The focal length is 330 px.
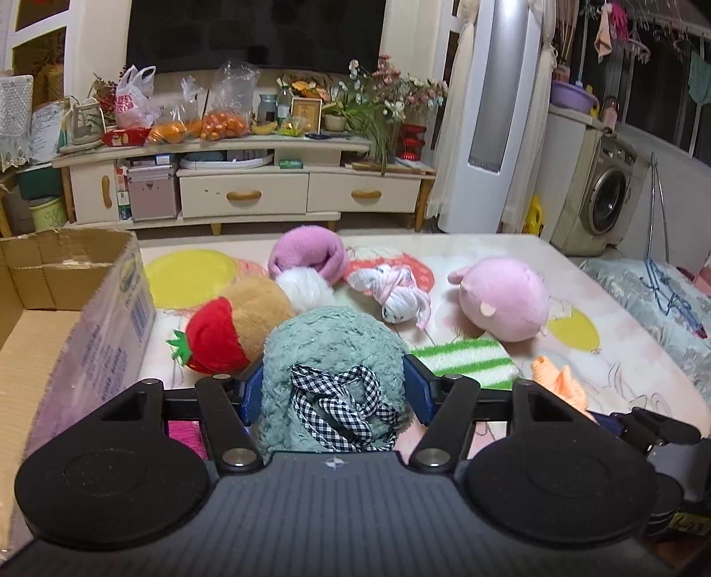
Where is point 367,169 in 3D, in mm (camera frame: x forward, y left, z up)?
(1145, -94, 396)

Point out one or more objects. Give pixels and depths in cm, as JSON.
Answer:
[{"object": "low cabinet", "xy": [249, 177], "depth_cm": 103.0}, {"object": "washing machine", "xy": [599, 199], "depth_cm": 115.0}, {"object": "checked ribbon", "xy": [307, 380], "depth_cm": 11.4}, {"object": "white pom-pom", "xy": [305, 289], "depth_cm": 25.9}, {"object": "purple roll", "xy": [308, 253], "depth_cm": 30.9}, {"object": "pink plush", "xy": [504, 299], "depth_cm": 26.8}]

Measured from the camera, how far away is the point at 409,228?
53.91 inches

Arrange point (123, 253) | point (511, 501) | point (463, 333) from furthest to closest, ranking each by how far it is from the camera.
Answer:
1. point (463, 333)
2. point (123, 253)
3. point (511, 501)

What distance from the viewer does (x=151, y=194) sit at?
3.202 feet

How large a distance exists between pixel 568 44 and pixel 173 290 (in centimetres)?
199.4

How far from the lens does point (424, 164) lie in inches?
50.14

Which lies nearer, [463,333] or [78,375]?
[78,375]

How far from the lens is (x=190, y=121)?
920mm

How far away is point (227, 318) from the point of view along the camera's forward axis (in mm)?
198

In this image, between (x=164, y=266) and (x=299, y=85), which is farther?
(x=299, y=85)

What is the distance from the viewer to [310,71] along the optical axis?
112.1 cm

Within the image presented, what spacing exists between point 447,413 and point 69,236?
0.312m

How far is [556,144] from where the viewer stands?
1.192 meters

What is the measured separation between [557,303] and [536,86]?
1113 mm

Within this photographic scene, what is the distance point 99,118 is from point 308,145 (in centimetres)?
83.9

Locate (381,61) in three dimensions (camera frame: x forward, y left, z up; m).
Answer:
(1.116, -0.164, 0.877)

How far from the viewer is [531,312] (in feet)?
0.851
